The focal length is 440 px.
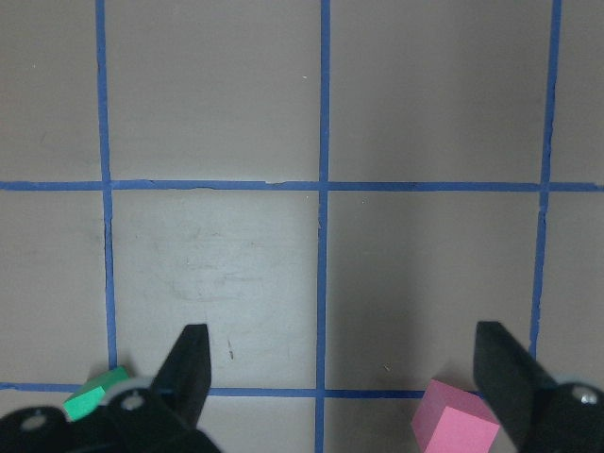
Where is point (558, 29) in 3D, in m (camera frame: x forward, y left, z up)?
(0.469, -0.272, 0.212)

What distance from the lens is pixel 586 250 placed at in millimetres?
483

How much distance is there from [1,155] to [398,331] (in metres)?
0.49

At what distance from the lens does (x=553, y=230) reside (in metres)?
0.48

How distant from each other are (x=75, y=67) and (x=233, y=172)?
20.8cm

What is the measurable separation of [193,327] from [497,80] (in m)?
0.46

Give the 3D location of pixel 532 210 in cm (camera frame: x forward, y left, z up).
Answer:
(48.2, -25.0, 1.6)

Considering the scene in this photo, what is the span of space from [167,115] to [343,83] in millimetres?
196

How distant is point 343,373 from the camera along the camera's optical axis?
0.49 m

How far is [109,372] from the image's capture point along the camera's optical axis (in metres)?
0.49

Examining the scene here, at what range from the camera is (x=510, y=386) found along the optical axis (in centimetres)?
11.7

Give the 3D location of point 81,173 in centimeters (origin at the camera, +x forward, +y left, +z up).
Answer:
(48.6, 25.0, 5.9)

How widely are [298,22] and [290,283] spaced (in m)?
0.29

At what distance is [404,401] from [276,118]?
348 millimetres

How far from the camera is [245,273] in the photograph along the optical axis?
19.27 inches

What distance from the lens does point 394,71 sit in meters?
0.47

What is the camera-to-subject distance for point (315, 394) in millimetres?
495

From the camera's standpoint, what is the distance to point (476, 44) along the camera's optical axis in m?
0.47
